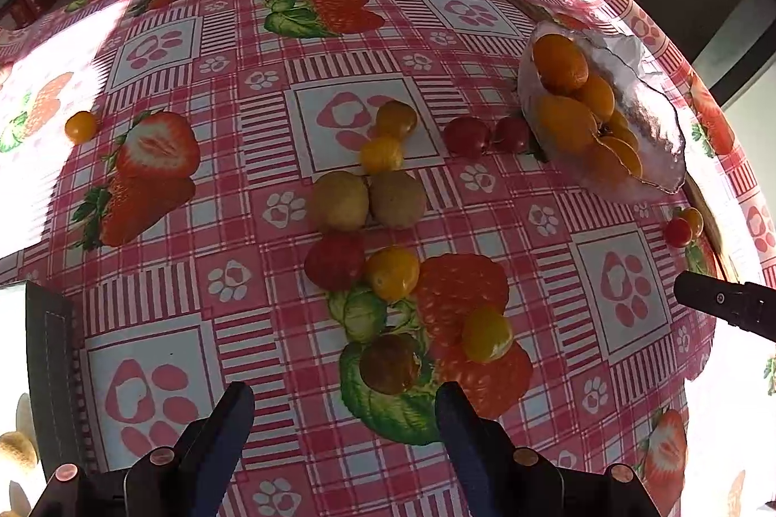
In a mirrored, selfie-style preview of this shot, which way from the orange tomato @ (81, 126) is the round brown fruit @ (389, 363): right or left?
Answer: left
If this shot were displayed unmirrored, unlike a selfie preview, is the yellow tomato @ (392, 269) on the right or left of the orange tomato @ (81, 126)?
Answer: right
